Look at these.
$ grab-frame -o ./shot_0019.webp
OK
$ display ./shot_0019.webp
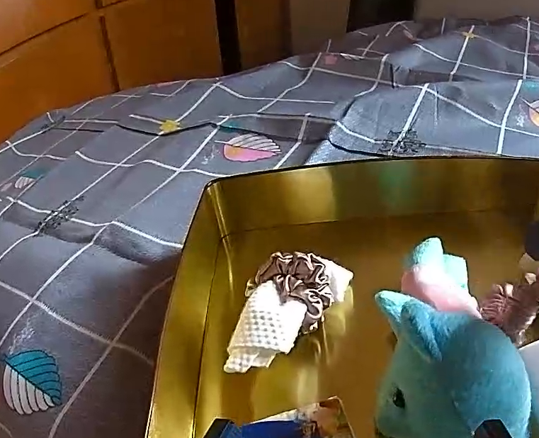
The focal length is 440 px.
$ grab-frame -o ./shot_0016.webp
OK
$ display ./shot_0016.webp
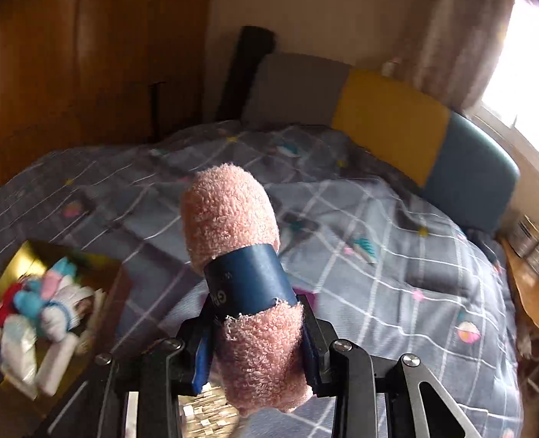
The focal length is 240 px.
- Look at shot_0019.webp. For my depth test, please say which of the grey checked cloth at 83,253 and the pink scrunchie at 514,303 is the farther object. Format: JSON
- {"result": "grey checked cloth"}
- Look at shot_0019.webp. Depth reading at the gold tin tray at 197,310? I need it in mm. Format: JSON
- {"result_mm": 267}
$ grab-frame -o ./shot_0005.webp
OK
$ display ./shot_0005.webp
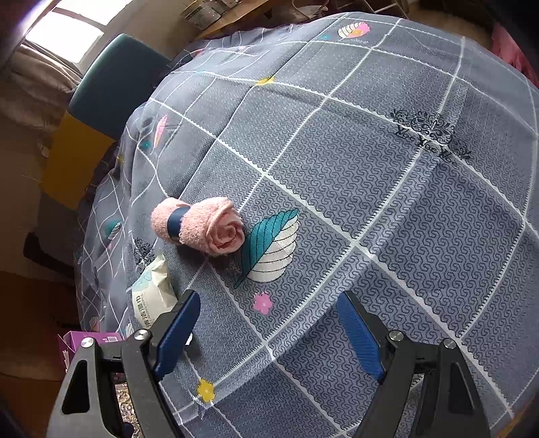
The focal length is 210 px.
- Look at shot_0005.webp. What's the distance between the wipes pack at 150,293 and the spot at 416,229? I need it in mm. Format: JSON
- {"result_mm": 259}
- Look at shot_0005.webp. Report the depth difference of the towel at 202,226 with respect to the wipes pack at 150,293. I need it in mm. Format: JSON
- {"result_mm": -40}
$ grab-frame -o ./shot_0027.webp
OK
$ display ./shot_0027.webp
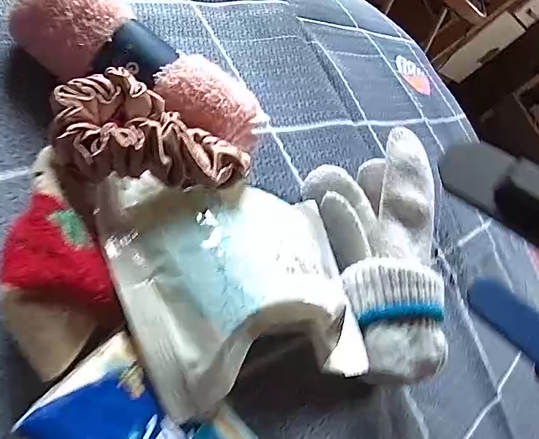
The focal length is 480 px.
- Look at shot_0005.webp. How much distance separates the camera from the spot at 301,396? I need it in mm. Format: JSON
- {"result_mm": 126}
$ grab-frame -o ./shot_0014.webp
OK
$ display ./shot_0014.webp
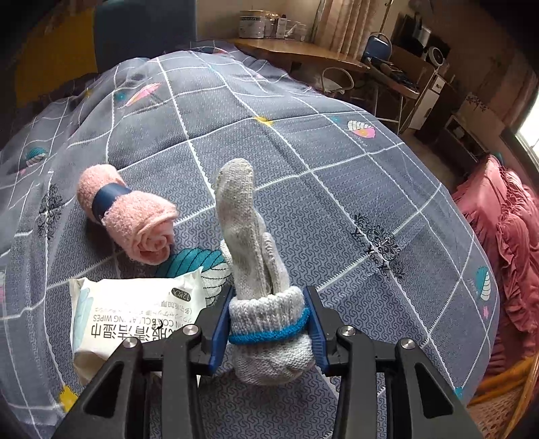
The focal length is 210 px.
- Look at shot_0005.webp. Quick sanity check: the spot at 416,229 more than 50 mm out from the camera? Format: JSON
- {"result": true}
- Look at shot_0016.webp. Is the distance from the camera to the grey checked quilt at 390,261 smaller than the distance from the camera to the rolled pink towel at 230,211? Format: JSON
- {"result": false}
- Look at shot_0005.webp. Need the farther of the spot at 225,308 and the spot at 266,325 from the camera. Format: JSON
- {"result": "spot at 225,308"}
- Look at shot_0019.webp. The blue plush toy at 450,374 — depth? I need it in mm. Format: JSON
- {"result_mm": 142}
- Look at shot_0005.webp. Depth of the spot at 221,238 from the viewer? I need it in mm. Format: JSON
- {"result_mm": 176}
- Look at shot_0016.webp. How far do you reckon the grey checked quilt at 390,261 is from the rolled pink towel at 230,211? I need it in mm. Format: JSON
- {"result_mm": 506}
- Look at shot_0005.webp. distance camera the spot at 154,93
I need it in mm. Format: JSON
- {"result_mm": 381}
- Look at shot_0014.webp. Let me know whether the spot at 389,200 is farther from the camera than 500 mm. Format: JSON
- {"result": false}
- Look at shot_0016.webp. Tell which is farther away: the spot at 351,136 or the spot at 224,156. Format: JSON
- {"result": "spot at 351,136"}
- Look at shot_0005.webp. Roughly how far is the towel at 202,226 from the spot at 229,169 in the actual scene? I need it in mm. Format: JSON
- {"result_mm": 88}
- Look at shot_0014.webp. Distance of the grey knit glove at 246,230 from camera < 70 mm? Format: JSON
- {"result": false}
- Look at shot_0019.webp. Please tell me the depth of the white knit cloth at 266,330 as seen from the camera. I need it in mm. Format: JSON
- {"result_mm": 212}
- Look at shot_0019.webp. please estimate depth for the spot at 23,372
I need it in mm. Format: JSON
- {"result_mm": 269}
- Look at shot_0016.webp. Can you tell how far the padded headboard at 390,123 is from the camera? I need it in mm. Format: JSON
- {"result_mm": 680}
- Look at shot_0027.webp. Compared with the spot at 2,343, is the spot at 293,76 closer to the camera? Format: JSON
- {"result": false}
